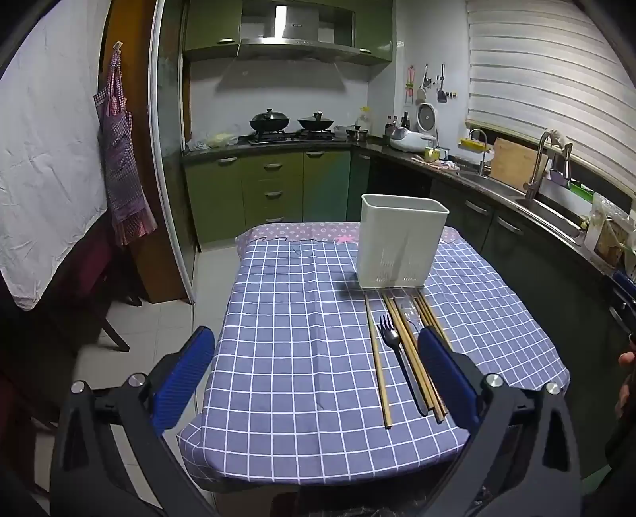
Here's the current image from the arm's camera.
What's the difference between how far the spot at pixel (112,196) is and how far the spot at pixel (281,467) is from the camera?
~660 mm.
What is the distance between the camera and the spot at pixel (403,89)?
~1699 mm.
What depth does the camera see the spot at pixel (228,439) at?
~208 mm.
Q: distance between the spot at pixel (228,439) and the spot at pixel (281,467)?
~68 mm.
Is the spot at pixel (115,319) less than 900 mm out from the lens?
No.
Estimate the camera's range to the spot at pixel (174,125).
~1233 mm.
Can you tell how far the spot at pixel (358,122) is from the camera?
~2160 mm.
